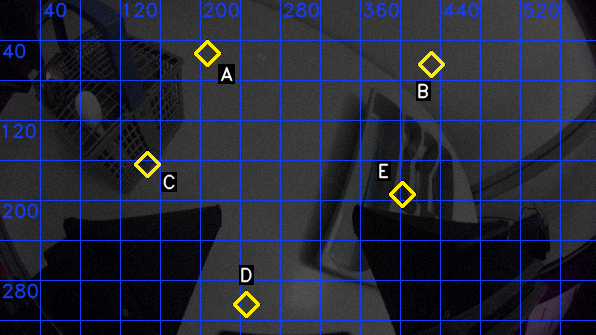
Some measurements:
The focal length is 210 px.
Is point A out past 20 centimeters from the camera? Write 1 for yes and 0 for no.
1
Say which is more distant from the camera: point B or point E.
Point B
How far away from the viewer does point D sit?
About 21.2 centimeters
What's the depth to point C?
About 23.2 centimeters
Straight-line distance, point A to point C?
About 26.0 centimeters
